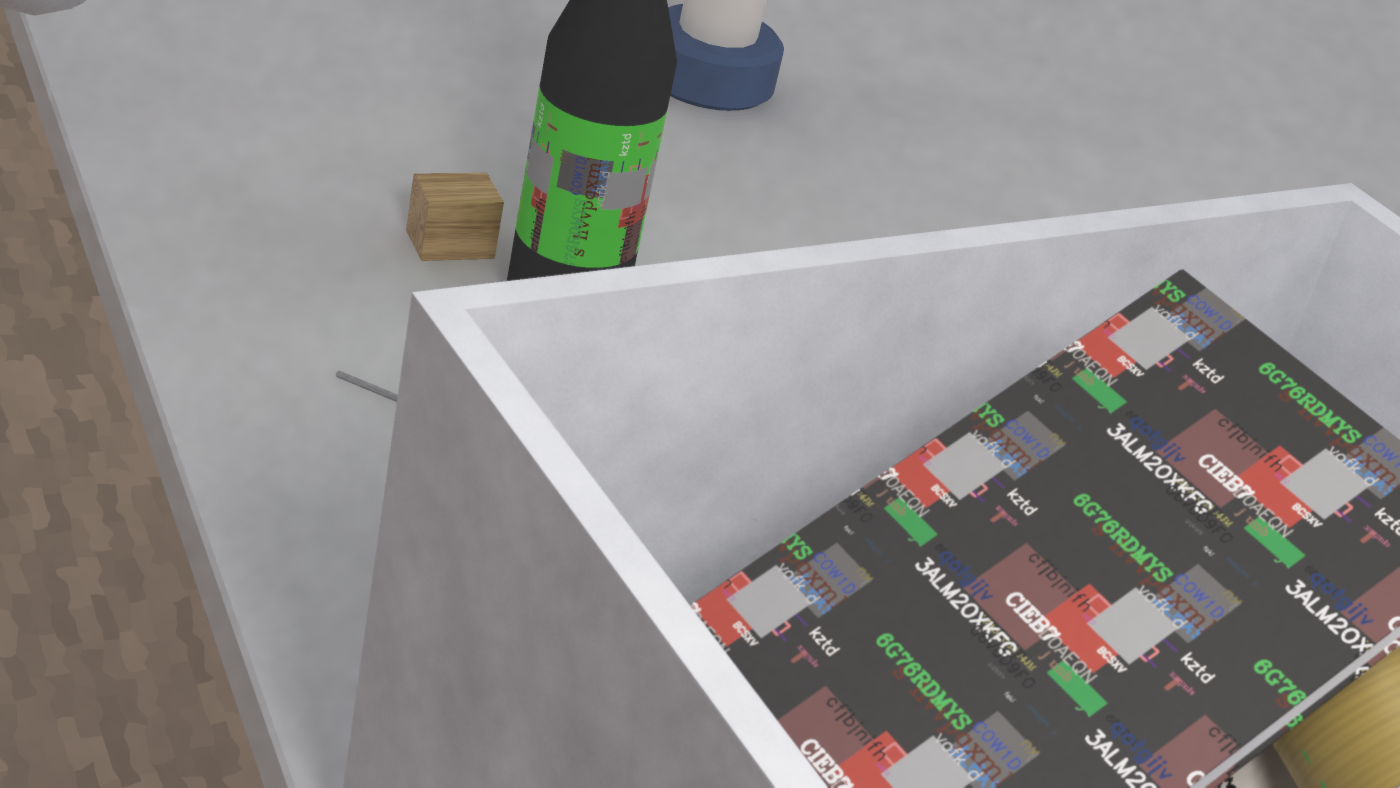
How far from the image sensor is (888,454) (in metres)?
0.701

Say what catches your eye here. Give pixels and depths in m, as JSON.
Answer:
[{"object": "block", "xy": [454, 216], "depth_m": 1.002}]

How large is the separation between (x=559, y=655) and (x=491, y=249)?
52.5 cm

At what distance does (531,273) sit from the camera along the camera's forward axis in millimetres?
967

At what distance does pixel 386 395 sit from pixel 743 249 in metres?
0.253

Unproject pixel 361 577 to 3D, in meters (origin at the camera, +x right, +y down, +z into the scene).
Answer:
(-0.134, 0.072, 0.805)

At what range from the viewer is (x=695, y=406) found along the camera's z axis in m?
0.639

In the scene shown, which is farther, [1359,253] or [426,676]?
[1359,253]

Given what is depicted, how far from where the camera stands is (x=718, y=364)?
0.633m

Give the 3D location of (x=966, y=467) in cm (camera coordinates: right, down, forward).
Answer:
(7.5, 2.1, 57.0)

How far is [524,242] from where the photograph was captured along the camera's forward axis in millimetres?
965

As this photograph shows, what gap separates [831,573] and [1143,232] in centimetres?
21.3

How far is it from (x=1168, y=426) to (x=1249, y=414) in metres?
0.022

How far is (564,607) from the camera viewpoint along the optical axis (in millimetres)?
514

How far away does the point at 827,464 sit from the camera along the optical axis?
2.255 ft

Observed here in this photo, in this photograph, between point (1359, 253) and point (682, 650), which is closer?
point (682, 650)

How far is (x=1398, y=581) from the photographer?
0.526m

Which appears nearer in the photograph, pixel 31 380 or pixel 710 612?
pixel 710 612
